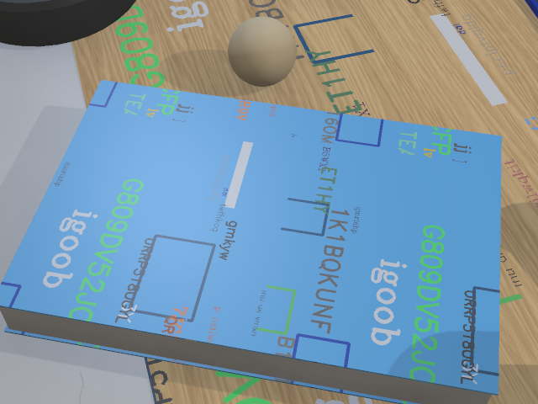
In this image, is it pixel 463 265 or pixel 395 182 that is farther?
pixel 395 182

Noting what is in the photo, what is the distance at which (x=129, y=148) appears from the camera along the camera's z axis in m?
0.434

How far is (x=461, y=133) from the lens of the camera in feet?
1.454

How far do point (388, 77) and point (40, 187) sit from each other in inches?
8.93

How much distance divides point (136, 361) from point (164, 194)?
8.7cm

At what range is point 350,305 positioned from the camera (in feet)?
1.217

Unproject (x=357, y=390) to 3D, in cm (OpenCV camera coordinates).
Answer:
(4.1, 8.7, 36.8)

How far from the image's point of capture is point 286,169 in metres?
0.425

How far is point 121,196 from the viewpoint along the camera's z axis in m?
0.413

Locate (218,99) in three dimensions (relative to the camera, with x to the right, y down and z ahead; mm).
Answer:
(-29, -59, 460)

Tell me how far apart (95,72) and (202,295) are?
204mm

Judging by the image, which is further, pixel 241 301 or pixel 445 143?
pixel 445 143

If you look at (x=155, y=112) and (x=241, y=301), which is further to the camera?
(x=155, y=112)

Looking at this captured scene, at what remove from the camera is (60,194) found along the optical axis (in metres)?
0.413

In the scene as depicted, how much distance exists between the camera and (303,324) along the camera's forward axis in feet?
1.195

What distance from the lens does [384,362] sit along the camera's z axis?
0.352m

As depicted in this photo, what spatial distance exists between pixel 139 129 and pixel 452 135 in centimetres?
17.5

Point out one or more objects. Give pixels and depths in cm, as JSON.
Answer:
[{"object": "ball", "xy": [262, 51], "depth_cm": 47.2}]
